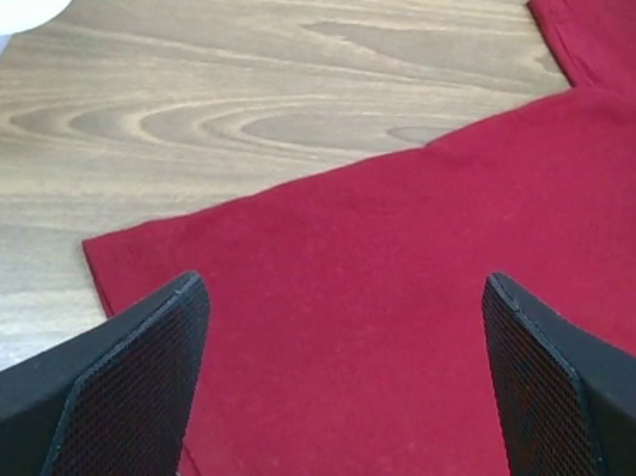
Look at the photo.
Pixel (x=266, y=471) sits 33.7 centimetres from the camera.
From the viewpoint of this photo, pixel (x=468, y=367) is 39.2 centimetres away.
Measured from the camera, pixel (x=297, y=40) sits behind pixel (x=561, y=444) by 33.3 centimetres.
